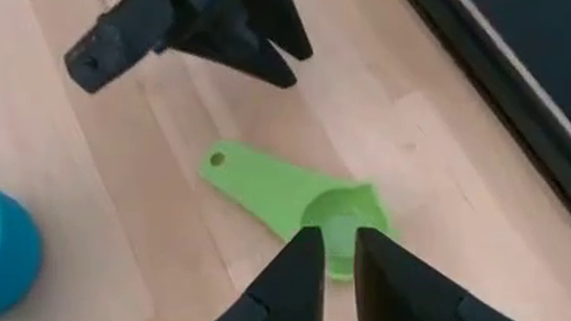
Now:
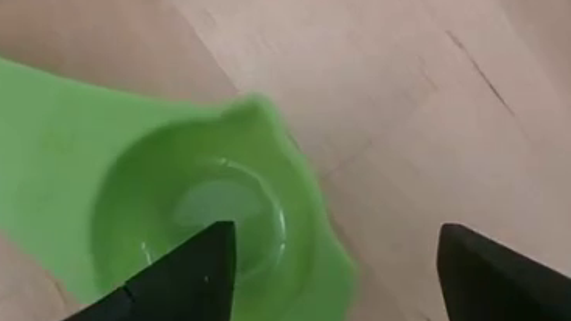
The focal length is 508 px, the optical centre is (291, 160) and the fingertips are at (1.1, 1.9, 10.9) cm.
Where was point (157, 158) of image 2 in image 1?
[326, 201]
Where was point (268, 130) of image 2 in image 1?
[373, 195]
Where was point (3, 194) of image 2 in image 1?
[265, 206]
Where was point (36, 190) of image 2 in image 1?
[279, 207]
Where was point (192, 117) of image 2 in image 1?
[344, 186]
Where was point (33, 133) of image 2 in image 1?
[279, 185]
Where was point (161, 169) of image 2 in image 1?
[326, 206]
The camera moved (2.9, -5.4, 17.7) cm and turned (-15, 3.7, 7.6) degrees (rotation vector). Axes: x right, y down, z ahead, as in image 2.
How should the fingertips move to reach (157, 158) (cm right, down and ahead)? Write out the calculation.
Same point in image 1: (326, 201)
Lens distortion: small
Corrected for the turn = (326, 201) rotated by (15, -3.7, -7.6) degrees = (290, 64)
Disparity in x = 290 - 157 = 133 px
Pixels from centre = 290 - 291 = -1 px
Depth = (focal length * move right - pixels from centre * move ahead) / disparity = (508 * 2.9 - (-1) * 17.7) / 133 = (1473.2 - (-17.7)) / 133 = 1490.9 / 133 = 11.2 cm
Right of the camera = (x - centre x) * depth / focal length = (157 - 291) * 11.2 / 508 = -3.0 cm
Down from the camera = (y - centre y) * depth / focal length = (158 - 160) * 11.2 / 508 = 0.0 cm
Offset = (right, down, depth) - fingertips = (-3.0, 0.0, 11.2) - (1.1, 1.9, 10.9) = (-4.1, -1.9, 0.3) cm
Would closing now pinch that exact spot? maybe
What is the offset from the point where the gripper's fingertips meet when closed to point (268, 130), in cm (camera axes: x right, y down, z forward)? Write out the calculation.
Same point in image 1: (373, 195)
Lens distortion: small
Corrected for the turn = (373, 195) rotated by (15, -3.7, -7.6) degrees = (336, 52)
Disparity in y = 52 - 130 = -78 px
Pixels from centre = 52 - 160 = -108 px
Depth = (focal length * move down - pixels from centre * move ahead) / disparity = (508 * (-5.4) - (-108) * 17.7) / (-78) = (-2743.2 - (-1911.6)) / (-78) = -831.6 / (-78) = 10.7 cm
Right of the camera = (x - centre x) * depth / focal length = (268 - 291) * 10.7 / 508 = -0.5 cm
Down from the camera = (y - centre y) * depth / focal length = (130 - 160) * 10.7 / 508 = -0.6 cm
Offset = (right, down, depth) - fingertips = (-0.5, -0.6, 10.7) - (1.1, 1.9, 10.9) = (-1.6, -2.5, -0.2) cm
Would closing now pinch that exact spot? no
